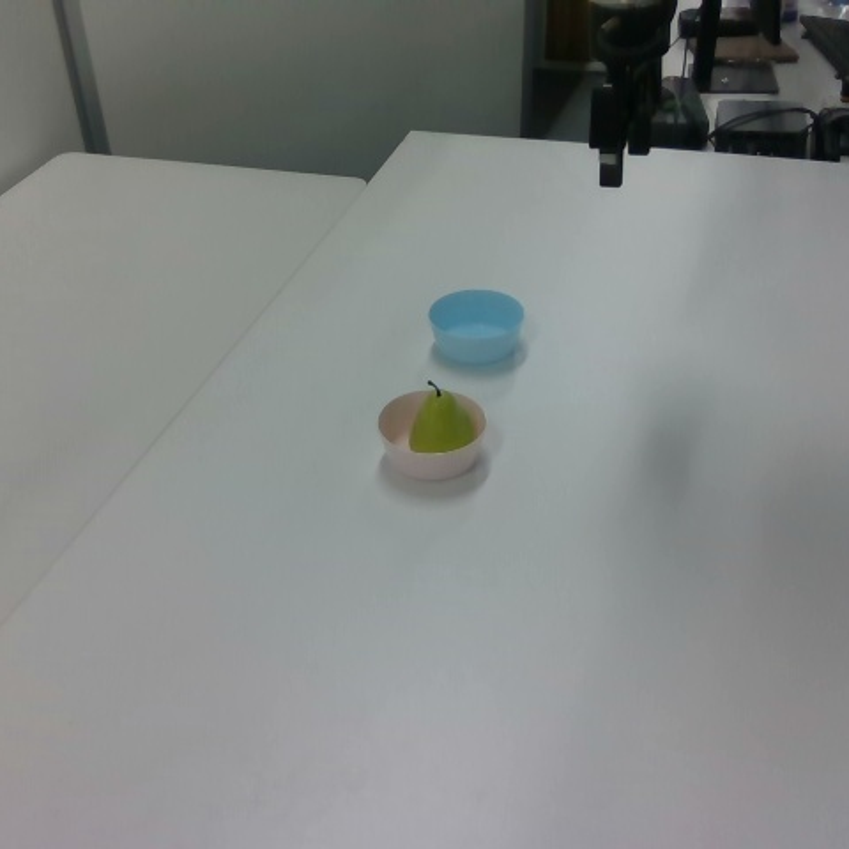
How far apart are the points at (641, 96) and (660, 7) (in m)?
0.08
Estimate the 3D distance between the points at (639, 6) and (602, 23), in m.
0.04
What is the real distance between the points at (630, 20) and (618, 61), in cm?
3.8
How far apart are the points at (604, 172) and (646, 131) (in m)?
0.10
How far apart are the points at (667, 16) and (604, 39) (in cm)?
6.0
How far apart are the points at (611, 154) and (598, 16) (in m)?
0.13
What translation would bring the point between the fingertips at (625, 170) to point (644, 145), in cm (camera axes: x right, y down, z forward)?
2.6, -3.1, 2.2
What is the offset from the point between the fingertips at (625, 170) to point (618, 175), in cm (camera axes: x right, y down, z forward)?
-1.9, 1.6, -4.5
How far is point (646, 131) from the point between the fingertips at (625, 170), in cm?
5.2
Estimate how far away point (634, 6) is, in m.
0.98
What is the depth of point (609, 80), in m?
1.02
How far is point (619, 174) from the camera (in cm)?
105.1
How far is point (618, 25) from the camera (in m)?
1.00
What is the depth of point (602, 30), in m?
1.00
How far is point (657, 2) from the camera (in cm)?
98.8
